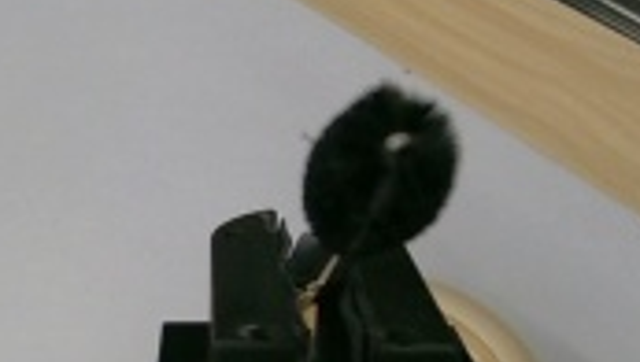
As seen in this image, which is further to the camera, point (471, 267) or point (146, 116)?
point (146, 116)

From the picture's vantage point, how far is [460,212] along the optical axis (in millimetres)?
365

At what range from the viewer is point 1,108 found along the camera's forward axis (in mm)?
407

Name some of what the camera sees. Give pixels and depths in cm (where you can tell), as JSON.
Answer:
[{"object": "fuzzy black ball", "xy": [379, 171]}, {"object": "cup", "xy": [490, 330], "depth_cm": 23.2}]

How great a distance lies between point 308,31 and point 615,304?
7.67 inches

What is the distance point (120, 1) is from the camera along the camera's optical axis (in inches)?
17.30

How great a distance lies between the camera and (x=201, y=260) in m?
0.352

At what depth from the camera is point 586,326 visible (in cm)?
33.6

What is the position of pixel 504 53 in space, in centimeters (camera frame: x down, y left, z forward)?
(-6.6, -9.5, 43.8)

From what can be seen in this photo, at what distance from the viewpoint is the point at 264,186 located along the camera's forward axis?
36.9 centimetres

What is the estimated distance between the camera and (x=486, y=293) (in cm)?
34.5

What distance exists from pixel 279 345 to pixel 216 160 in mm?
306

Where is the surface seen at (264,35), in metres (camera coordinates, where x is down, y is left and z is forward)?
(-0.075, 0.030, 0.418)

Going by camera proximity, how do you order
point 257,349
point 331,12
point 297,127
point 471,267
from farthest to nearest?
point 331,12 → point 297,127 → point 471,267 → point 257,349

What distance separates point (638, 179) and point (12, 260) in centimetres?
29.4

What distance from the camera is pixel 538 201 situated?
366 millimetres

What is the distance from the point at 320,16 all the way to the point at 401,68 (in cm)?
5.3

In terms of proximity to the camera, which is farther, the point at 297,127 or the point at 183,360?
the point at 297,127
